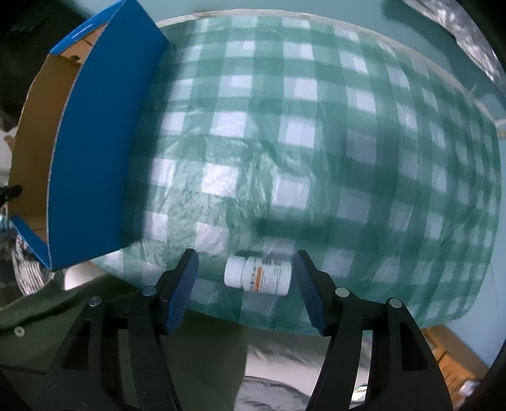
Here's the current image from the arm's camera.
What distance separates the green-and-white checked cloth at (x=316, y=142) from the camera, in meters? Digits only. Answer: 0.177
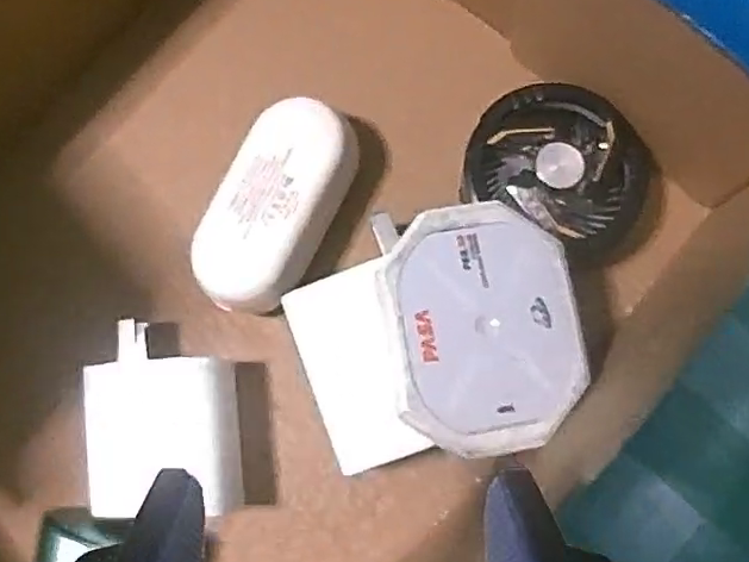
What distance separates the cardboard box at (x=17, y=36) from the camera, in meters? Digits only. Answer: 0.232
